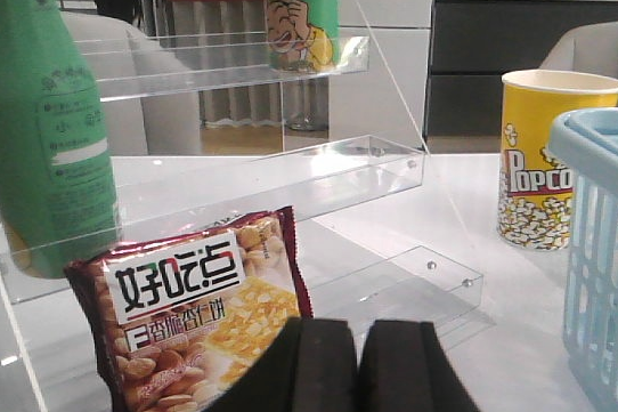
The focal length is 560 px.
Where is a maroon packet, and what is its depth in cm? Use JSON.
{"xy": [184, 309], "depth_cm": 33.5}
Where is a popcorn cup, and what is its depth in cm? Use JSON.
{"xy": [536, 183], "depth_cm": 58.5}
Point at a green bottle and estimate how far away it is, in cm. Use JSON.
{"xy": [55, 183], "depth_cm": 32.0}
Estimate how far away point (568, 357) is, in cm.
44.4
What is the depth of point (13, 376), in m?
0.413
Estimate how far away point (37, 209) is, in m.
0.323
